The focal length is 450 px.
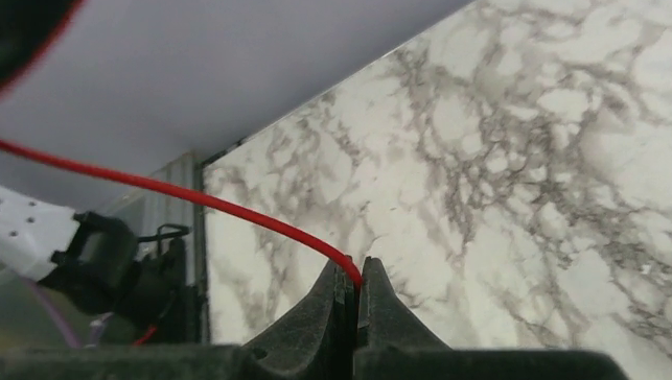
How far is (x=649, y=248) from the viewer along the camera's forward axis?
1.085ft

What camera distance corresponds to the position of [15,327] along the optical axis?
28.29 inches

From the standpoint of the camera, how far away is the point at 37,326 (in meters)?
0.688

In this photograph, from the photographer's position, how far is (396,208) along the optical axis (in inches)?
19.15

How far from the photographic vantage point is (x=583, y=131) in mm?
426

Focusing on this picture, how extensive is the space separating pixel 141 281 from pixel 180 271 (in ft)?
0.226

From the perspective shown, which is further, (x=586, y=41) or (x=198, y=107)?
(x=198, y=107)

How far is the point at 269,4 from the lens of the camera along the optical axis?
2.149ft

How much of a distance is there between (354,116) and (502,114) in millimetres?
206

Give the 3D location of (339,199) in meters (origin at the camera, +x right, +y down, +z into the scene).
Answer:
(0.005, 0.012, 0.539)

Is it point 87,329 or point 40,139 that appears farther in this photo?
point 40,139

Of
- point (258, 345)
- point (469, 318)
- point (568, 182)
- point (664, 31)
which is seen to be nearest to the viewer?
point (258, 345)

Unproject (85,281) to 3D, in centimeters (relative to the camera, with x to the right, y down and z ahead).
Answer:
(-24.9, 9.2, 47.0)

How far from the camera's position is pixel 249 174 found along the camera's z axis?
0.662m

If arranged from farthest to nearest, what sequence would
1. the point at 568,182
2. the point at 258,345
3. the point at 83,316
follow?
1. the point at 83,316
2. the point at 568,182
3. the point at 258,345

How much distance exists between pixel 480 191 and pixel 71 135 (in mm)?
613

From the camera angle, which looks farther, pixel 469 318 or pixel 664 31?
pixel 664 31

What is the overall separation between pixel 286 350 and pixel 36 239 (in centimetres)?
46.3

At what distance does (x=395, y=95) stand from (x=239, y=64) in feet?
0.820

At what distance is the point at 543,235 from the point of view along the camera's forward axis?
38.2 cm

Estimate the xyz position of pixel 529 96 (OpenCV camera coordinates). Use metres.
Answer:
(0.214, -0.104, 0.488)

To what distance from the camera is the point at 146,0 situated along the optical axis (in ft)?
2.039

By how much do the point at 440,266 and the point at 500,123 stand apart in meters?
0.181
